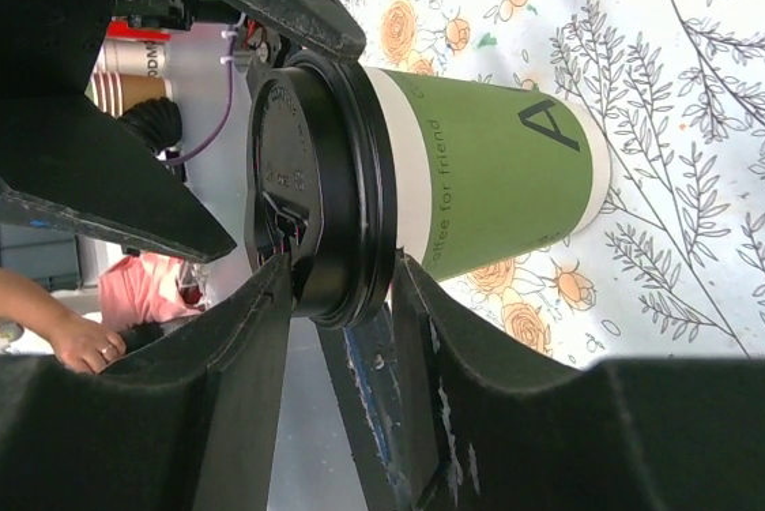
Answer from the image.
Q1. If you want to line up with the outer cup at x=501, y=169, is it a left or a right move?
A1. right

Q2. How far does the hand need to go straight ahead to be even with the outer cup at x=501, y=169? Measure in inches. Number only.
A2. 1.3

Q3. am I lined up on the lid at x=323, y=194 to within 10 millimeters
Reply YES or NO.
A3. NO

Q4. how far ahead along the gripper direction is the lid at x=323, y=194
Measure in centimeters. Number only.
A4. 0.7

